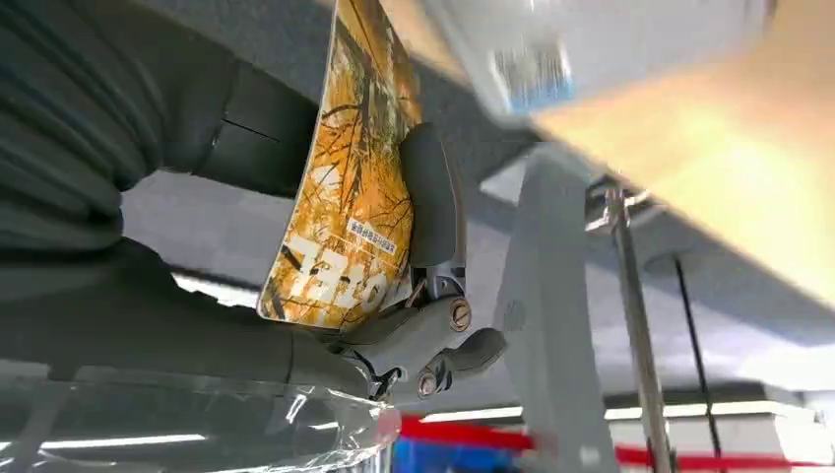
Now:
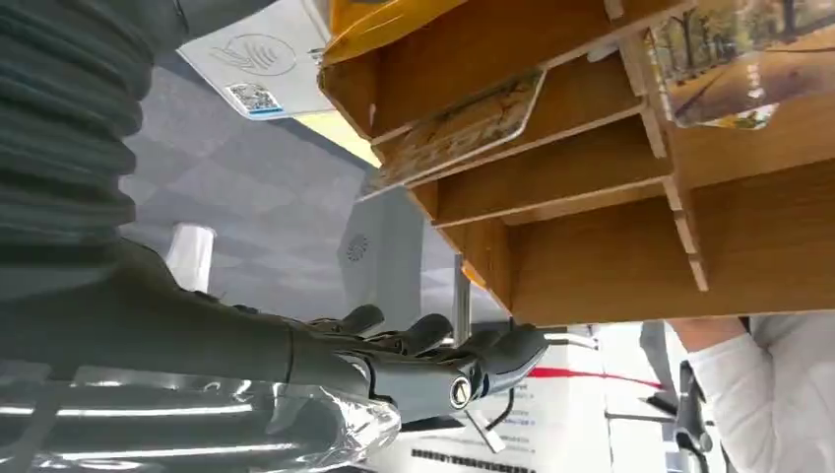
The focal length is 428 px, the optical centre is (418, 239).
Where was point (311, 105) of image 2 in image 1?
[631, 72]
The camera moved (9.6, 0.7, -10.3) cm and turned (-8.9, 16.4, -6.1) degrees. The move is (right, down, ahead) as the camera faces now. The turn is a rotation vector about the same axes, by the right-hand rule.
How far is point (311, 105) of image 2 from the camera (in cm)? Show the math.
Match in image 1: (631, 72)
Lens distortion: small
Corrected for the turn = (631, 72) rotated by (8.9, -16.4, 6.1) degrees = (522, 29)
Shift in x = 522 - 311 = 211 px
Pixels from centre = 522 - 418 = 104 px
Depth = (focal length * move right - pixels from centre * move ahead) / shift = (428 * 9.6 - 104 * (-10.3)) / 211 = (4108.8 - (-1071.2)) / 211 = 5180 / 211 = 24.5 cm
